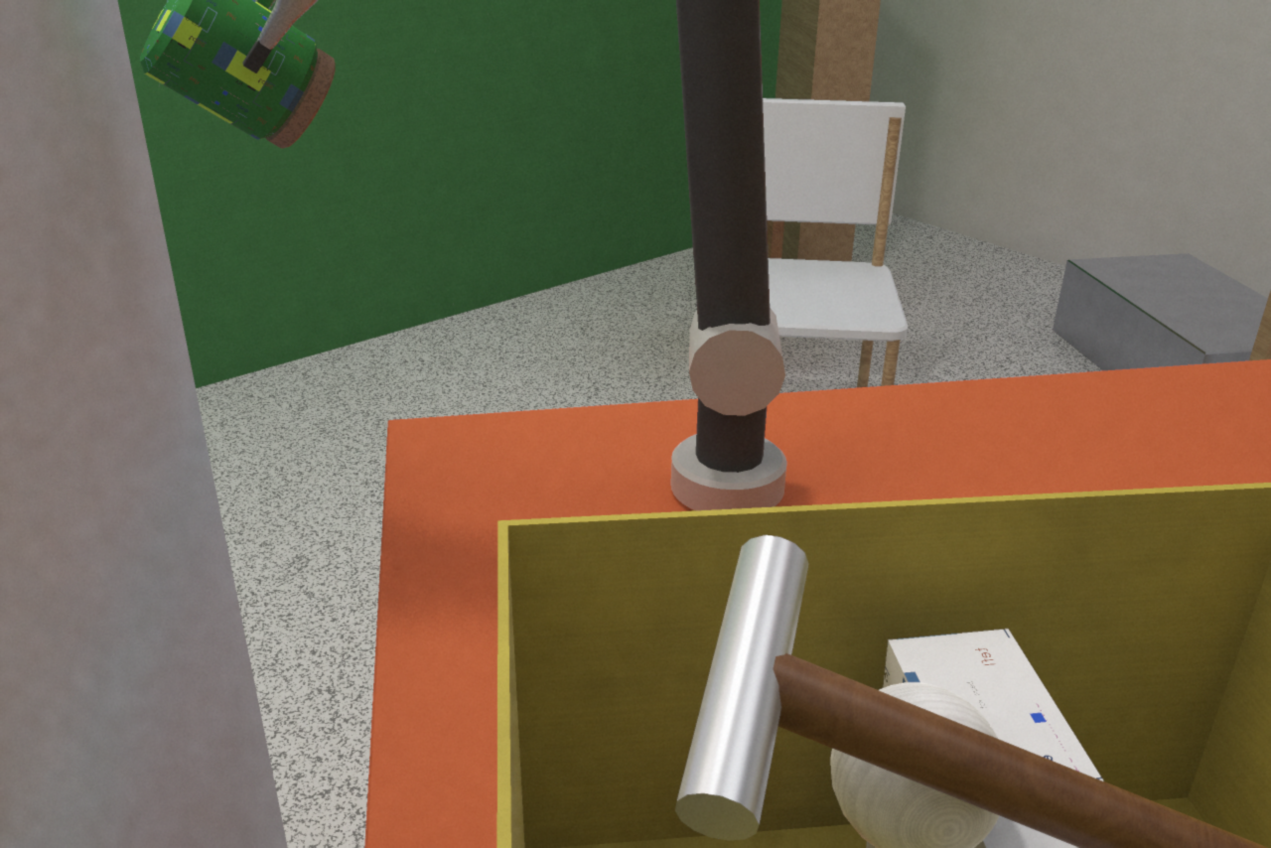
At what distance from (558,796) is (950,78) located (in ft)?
13.376

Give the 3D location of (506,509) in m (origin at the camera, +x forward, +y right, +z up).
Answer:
(0.923, -0.108, -0.072)

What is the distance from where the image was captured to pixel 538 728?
57.3cm

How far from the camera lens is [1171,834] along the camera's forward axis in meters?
0.377

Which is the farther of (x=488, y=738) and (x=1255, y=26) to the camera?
(x=1255, y=26)

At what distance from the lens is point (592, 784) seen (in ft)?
1.956

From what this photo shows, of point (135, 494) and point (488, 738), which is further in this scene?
point (135, 494)

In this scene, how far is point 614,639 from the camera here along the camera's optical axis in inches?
21.65

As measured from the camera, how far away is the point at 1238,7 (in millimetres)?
3344

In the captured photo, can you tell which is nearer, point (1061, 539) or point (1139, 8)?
point (1061, 539)

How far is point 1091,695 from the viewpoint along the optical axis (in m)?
0.604

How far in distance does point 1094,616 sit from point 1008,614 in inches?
1.90

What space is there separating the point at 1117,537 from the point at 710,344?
0.365m

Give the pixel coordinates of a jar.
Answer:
(218, 77)

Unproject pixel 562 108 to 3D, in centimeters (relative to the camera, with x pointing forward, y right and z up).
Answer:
(354.9, -23.5, 101.4)

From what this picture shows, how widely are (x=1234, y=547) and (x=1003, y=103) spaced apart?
12.579 ft

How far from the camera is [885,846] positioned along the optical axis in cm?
41.2

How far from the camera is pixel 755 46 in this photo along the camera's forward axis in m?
0.764
